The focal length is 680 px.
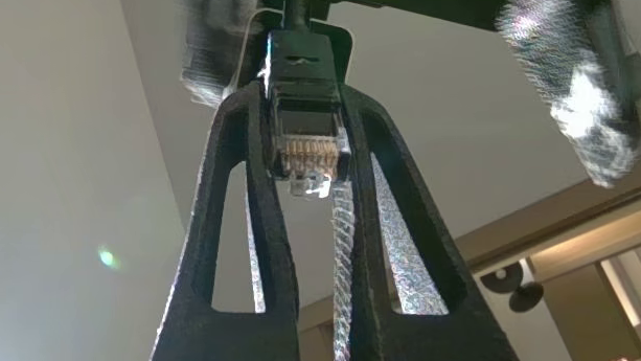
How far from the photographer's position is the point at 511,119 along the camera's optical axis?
161.0 centimetres

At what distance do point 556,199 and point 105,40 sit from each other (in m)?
1.61

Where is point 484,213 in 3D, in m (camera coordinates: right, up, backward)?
(0.379, -0.076, -1.640)

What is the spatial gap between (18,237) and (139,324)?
17.01 inches

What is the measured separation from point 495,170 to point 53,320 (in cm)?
117.2

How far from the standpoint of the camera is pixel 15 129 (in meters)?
1.89

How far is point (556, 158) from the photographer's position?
155.8 centimetres

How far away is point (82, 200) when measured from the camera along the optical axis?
196.8 centimetres

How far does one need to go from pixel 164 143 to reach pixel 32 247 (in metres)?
0.69

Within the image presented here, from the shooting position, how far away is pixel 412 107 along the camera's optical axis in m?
1.75

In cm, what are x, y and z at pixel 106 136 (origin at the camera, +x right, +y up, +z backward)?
(-70.4, 14.2, -215.9)

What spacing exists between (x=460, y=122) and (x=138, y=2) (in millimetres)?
1397

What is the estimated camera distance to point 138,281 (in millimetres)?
2004

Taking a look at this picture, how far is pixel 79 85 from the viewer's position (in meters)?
2.16

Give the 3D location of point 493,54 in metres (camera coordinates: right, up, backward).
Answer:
(0.406, 0.299, -1.640)

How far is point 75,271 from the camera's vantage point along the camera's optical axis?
1845 millimetres

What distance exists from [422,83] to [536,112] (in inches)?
11.37

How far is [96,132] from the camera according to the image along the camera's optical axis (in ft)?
6.99
